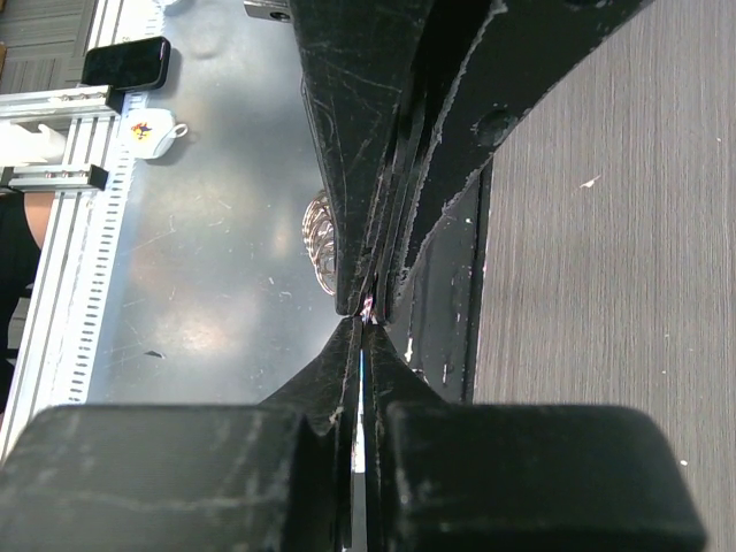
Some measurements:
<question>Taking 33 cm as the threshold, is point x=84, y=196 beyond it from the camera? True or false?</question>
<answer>True</answer>
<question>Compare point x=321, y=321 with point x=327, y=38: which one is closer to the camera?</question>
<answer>point x=327, y=38</answer>
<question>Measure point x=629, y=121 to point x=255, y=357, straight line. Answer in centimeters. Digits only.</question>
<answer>47.8</answer>
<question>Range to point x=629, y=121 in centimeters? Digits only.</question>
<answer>46.4</answer>
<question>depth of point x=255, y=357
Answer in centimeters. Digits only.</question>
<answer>51.7</answer>
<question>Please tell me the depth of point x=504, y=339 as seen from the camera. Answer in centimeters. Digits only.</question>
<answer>45.7</answer>
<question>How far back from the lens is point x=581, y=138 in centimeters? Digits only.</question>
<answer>47.4</answer>
